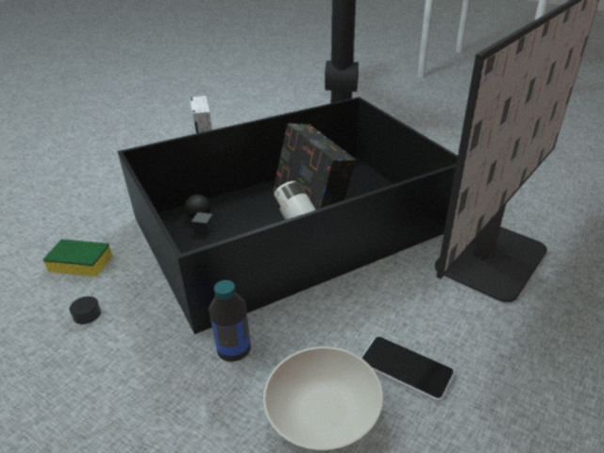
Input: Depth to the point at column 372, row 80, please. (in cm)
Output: 185.6 centimeters
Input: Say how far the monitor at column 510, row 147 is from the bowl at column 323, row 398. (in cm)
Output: 49.6 centimeters
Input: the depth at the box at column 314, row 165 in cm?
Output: 104.9 centimeters
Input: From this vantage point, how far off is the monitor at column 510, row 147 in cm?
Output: 79.6 centimeters
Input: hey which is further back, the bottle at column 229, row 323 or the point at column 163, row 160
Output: The point at column 163, row 160
